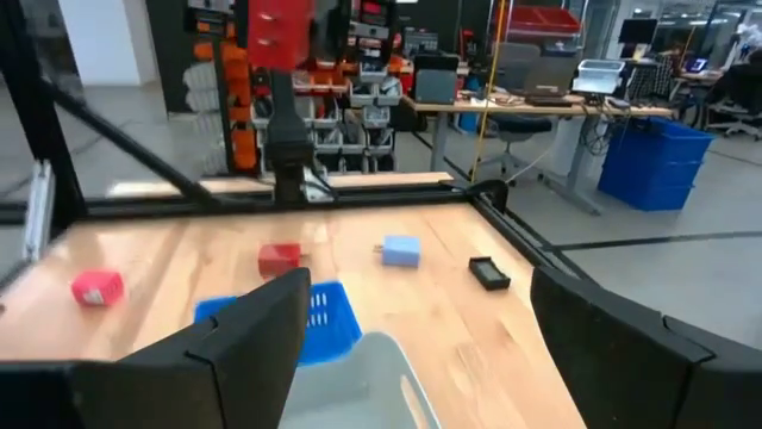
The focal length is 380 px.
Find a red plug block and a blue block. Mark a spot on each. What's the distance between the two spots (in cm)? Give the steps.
Red plug block: at (99, 285), depth: about 44.4 cm
Blue block: at (400, 244), depth: about 56.6 cm
Difference in the image plane: about 36.0 cm
Depth difference = 56.6 - 44.4 = 12.2 cm
Total distance = sqrt(difference in the image plane^2 + depth difference^2) = sqrt(36.0^2 + 12.2^2) = 38.0 cm
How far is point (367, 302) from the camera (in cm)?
48.8
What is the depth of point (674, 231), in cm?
258.3
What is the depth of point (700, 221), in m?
2.759
